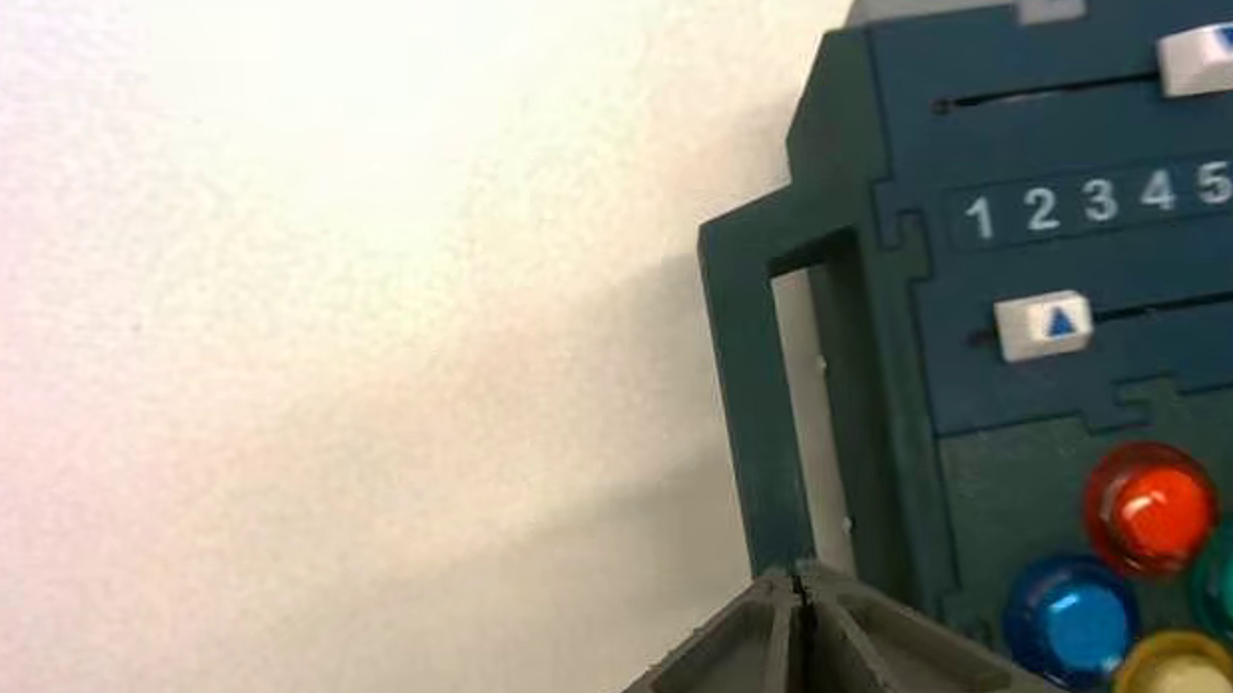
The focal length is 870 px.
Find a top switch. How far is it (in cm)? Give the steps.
Position in the image: (1214, 54)
Endpoints: (1208, 26), (1217, 89)
Size in pixels = √((1217 - 1208)² + (89 - 26)²) = 64 px
Actual size ≈ 1.4 cm
Depth = focal length · actual size / size in pixels = 870 · 1.4 / 64 = 19.0 cm
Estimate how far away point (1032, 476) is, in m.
0.209
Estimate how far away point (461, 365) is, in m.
0.285
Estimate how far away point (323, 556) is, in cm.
28.2
